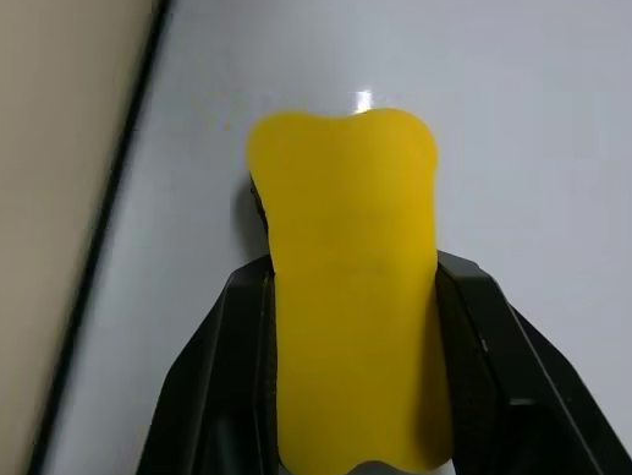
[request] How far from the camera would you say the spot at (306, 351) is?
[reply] The spot at (306, 351) sits about 8.3 cm away.
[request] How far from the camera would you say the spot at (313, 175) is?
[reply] The spot at (313, 175) sits about 9.0 cm away.
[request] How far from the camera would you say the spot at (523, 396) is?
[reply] The spot at (523, 396) sits about 6.3 cm away.
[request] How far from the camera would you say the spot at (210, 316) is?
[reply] The spot at (210, 316) sits about 7.6 cm away.
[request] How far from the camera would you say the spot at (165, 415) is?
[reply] The spot at (165, 415) sits about 6.2 cm away.
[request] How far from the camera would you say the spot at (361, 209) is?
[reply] The spot at (361, 209) sits about 8.8 cm away.
